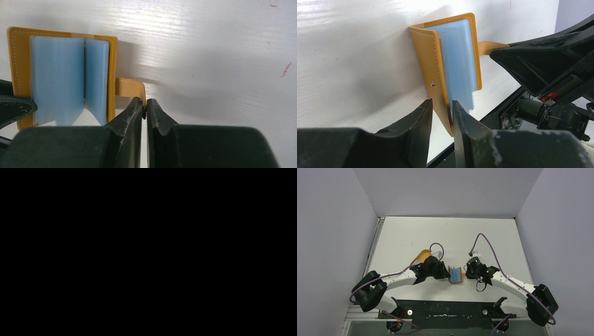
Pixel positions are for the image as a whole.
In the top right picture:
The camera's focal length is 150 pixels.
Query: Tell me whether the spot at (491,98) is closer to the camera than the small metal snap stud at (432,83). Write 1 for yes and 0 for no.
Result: 0
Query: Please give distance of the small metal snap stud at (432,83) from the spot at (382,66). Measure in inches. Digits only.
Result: 2.3
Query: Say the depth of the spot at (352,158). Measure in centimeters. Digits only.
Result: 3.3
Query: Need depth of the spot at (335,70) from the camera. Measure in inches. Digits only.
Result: 5.4
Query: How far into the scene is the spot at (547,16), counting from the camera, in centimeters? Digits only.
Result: 44.4
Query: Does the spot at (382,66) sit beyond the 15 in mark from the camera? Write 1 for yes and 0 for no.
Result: 0
